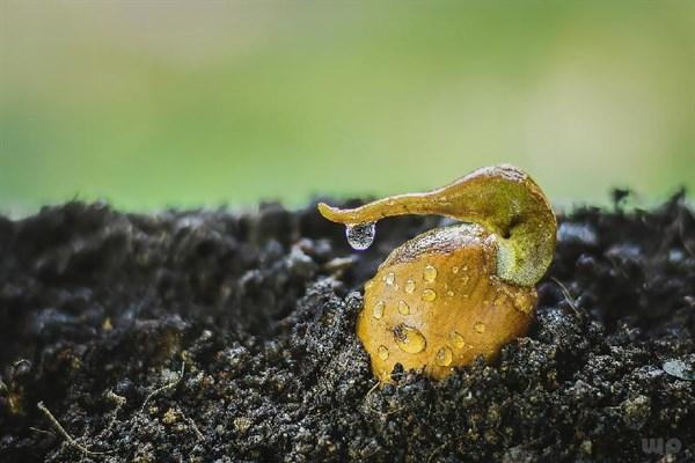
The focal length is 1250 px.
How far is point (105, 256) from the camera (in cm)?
14.1
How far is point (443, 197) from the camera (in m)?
0.11
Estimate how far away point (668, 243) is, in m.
0.13
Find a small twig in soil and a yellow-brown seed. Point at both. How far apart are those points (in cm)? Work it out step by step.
Small twig in soil: pixel (67, 434), depth ≈ 11.7 cm
Yellow-brown seed: pixel (455, 272), depth ≈ 10.9 cm
Offset across the image ≈ 3.9 cm
Depth offset = 11.7 - 10.9 = 0.8 cm
Total distance = sqrt(offset across the image^2 + depth offset^2) = sqrt(3.9^2 + 0.8^2) = 4.0 cm
